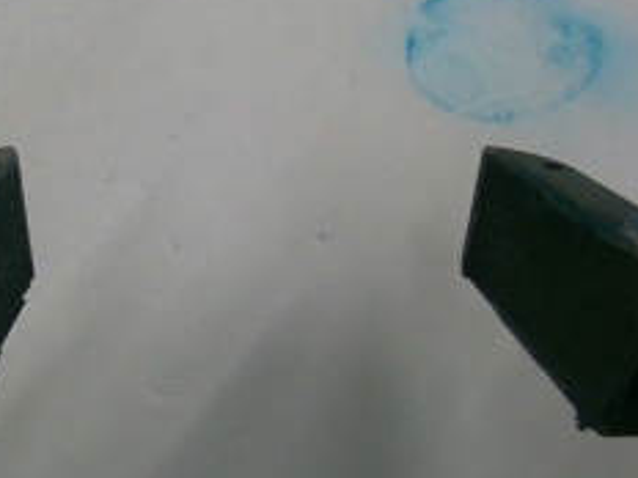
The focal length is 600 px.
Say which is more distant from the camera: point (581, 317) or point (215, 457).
Point (215, 457).

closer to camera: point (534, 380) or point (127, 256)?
Point (534, 380).

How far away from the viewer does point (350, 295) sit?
5.3 in.

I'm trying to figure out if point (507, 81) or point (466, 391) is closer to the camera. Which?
Point (466, 391).

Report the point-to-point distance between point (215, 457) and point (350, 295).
1.8 in.

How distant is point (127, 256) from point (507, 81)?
4.1 in.

